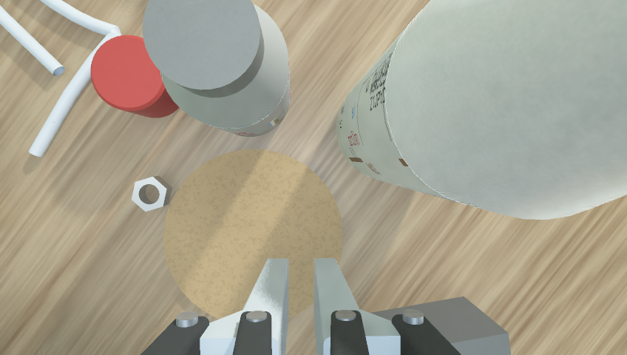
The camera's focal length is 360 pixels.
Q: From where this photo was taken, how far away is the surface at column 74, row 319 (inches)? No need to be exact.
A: ~8 in.
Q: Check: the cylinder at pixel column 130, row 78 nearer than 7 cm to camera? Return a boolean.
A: False
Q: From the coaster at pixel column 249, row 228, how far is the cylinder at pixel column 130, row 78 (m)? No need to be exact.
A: ~0.09 m.
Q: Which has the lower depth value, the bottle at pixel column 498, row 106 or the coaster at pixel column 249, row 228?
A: The bottle.
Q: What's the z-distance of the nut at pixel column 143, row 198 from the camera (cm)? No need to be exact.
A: ~19 cm.
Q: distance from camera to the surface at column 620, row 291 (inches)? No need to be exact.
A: ~8 in.
